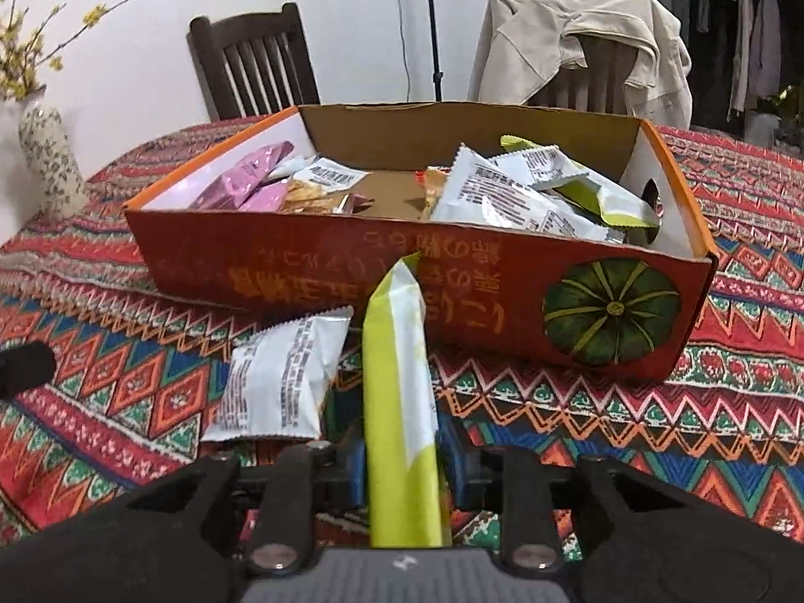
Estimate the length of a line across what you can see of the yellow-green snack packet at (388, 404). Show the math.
True span ≈ 2.0 cm
Edge pixels: (363, 407), (434, 400)
Span in the image = √((434 - 363)² + (407 - 400)²) = 71 px
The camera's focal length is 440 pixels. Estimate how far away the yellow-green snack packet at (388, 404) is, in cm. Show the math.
Depth = focal length · true span / span in the image = 440 · 2.0 / 71 = 12.4 cm
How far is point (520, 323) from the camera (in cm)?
18.9
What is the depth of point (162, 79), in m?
0.685
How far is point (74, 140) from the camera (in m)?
0.545
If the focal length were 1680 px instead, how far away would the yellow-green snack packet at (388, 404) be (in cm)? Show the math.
Depth = focal length · true span / span in the image = 1680 · 2.0 / 71 = 47.3 cm
